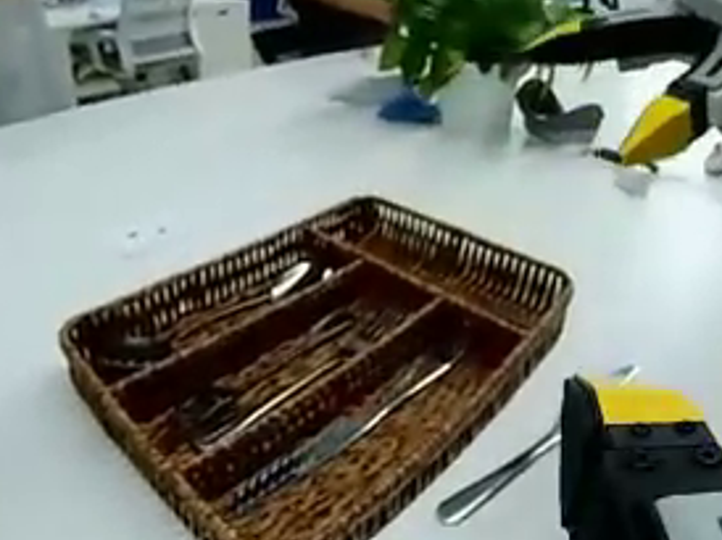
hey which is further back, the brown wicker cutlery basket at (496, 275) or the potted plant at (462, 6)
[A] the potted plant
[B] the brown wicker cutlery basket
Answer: A
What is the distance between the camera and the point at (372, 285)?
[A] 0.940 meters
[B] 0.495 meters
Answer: B
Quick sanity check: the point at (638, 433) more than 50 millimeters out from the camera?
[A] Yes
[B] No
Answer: A
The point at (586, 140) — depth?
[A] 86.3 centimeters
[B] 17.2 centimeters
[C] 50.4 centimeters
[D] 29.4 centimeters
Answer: A
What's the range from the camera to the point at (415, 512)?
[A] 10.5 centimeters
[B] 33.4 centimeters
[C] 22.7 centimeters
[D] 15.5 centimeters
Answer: B
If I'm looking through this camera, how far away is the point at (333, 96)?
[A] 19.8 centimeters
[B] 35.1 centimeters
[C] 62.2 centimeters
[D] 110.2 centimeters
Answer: D
